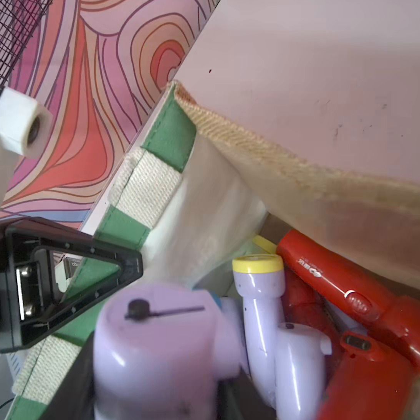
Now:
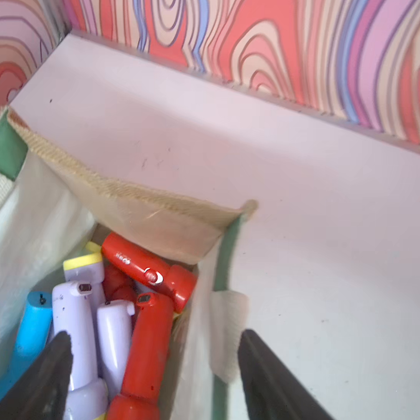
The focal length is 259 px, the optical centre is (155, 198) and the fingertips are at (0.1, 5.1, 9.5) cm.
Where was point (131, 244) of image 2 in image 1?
[324, 251]
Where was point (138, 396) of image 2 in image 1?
out of view
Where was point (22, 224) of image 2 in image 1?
[189, 219]
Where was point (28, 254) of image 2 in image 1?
[194, 250]
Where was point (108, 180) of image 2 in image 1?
[333, 174]
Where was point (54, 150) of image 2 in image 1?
[233, 130]
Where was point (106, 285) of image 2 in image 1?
[286, 300]
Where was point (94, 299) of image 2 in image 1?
[273, 318]
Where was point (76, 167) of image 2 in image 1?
[267, 152]
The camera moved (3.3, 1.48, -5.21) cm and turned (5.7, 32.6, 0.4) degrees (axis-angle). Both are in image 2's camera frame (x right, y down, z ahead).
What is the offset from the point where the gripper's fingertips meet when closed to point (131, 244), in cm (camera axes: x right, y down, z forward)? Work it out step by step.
Match in image 1: (324, 251)
Lens distortion: small
With the camera's turn undone = (324, 251) rotated by (-5.7, -32.6, -0.4) degrees = (159, 267)
Disparity in x = 159 − 131 = 28 px
Pixels from centre = 159 − 155 = 4 px
Depth = (focal length × move right − pixels from centre × move ahead) / disparity = (259 × 3.3 − 4 × (-5.21)) / 28 = (854.7 − (-20.84)) / 28 = 875.54 / 28 = 31.3 cm
Right of the camera ≈ -3.0 cm
Down from the camera ≈ 5.2 cm
Offset = (right, down, depth) − fingertips = (-3.0, 5.2, 31.3) − (0.1, 5.1, 9.5) = (-3.1, 0.1, 21.8) cm
Would closing now pinch that exact spot? no
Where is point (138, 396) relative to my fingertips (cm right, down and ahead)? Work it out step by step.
Match in image 1: out of view, so can't triangulate
Depth by eye ≈ 22.6 cm
Right of the camera ≈ -1.4 cm
Down from the camera ≈ 16.1 cm
Offset = (right, down, depth) − fingertips = (-1.4, 16.1, 22.6) − (0.1, 5.1, 9.5) = (-1.5, 11.0, 13.1) cm
Would closing now pinch that exact spot? no
